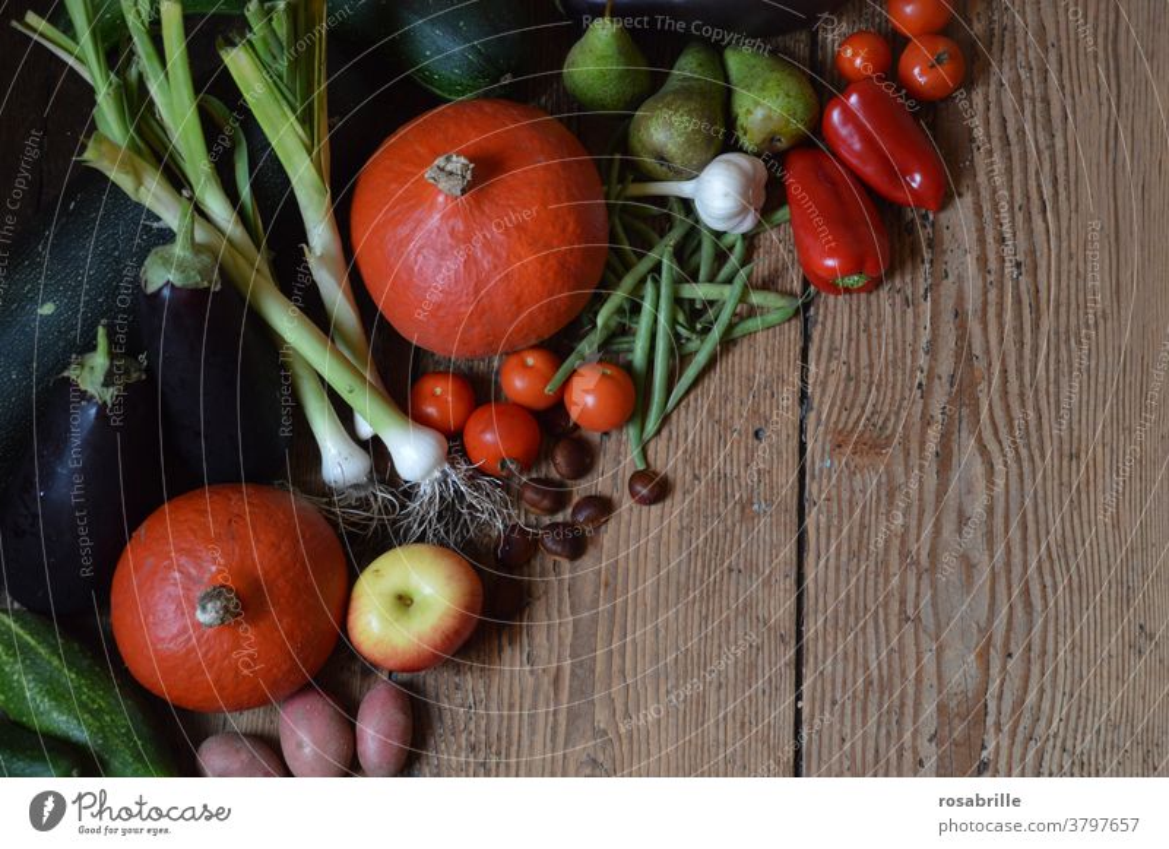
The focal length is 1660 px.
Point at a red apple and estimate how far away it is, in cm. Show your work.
Pixel: (414, 607)
Edge pixels: (354, 648), (472, 569)
Size in pixels = sqrt((472 - 354)^2 + (648 - 569)^2) = 142 px
Actual size ≈ 8.4 cm
Distance from the camera = focal length * actual size / size in pixels = 1660 * 8.4 / 142 = 98.2 cm
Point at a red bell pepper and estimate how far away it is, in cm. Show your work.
Pixel: (833, 224)
Edge pixels: (801, 148), (862, 291)
Size in pixels = sqrt((862 - 801)^2 + (291 - 148)^2) = 155 px
Actual size ≈ 9.6 cm
Distance from the camera = focal length * actual size / size in pixels = 1660 * 9.6 / 155 = 102.8 cm
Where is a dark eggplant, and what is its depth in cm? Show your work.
Pixel: (211, 370)
Edge pixels: (170, 244), (249, 481)
Size in pixels = sqrt((249 - 170)^2 + (481 - 244)^2) = 250 px
Actual size ≈ 14.5 cm
Distance from the camera = focal length * actual size / size in pixels = 1660 * 14.5 / 250 = 96.3 cm
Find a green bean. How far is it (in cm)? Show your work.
Pixel: (729, 333)
Edge pixels: (607, 349), (798, 310)
Size in pixels = sqrt((798 - 607)^2 + (349 - 310)^2) = 195 px
Actual size ≈ 12.2 cm
Distance from the camera = focal length * actual size / size in pixels = 1660 * 12.2 / 195 = 103.9 cm
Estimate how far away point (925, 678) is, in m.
1.01
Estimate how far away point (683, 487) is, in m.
1.03
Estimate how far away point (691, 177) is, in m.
1.03
